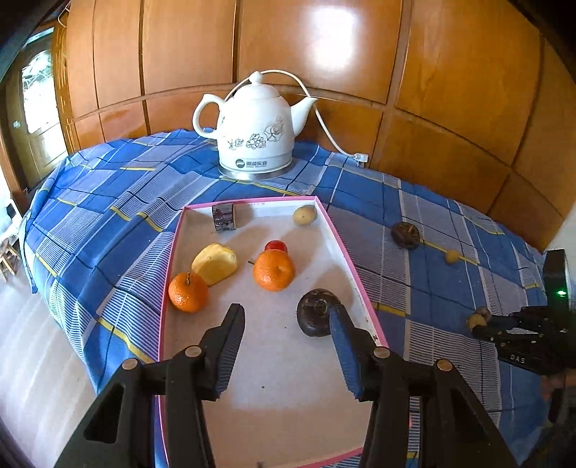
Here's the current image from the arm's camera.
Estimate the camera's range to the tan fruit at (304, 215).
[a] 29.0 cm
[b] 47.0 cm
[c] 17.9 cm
[a]
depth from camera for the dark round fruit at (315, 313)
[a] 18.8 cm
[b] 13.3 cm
[a]
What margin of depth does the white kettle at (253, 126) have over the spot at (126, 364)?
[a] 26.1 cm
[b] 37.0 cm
[a]
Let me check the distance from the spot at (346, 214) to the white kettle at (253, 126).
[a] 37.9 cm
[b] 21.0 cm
[b]
